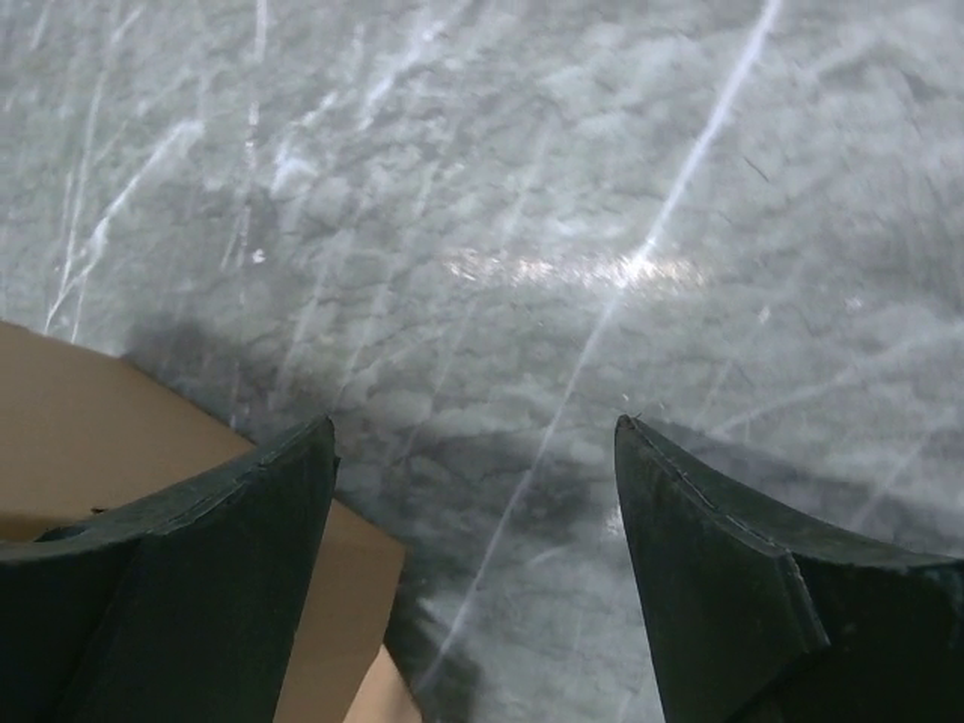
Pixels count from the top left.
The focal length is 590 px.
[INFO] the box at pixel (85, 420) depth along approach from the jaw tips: 1.1 cm.
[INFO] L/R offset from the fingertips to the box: Left by 11.1 cm.
